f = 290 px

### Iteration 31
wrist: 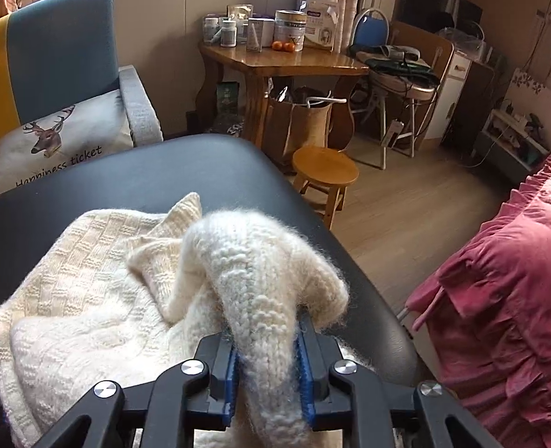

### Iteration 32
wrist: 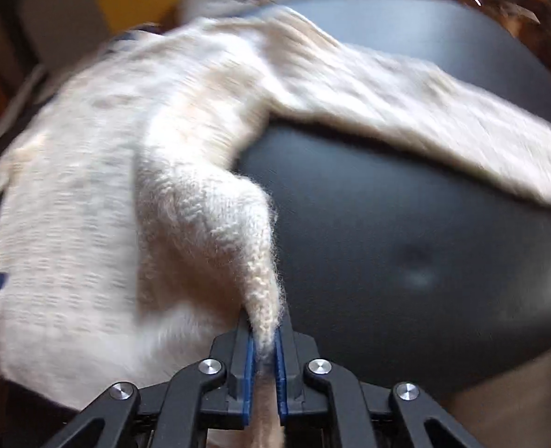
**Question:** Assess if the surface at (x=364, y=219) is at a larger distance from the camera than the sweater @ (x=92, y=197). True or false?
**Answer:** false

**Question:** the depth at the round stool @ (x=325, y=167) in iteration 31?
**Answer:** 39.4 inches

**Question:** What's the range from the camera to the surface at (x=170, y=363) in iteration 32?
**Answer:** 5.6 inches

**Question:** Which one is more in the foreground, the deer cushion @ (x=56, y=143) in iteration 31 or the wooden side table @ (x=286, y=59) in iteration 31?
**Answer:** the deer cushion

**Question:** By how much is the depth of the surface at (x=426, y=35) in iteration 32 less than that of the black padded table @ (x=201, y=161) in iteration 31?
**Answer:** 6.0 inches

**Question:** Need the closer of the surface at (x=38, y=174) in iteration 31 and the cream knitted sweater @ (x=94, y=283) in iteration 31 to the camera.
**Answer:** the cream knitted sweater @ (x=94, y=283) in iteration 31

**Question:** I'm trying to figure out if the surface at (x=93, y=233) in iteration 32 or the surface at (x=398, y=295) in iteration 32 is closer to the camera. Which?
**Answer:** the surface at (x=398, y=295) in iteration 32

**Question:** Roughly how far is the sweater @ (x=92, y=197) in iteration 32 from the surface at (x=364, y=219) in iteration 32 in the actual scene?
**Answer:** 9.5 inches

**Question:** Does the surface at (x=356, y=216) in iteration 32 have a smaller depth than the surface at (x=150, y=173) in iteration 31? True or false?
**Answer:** true

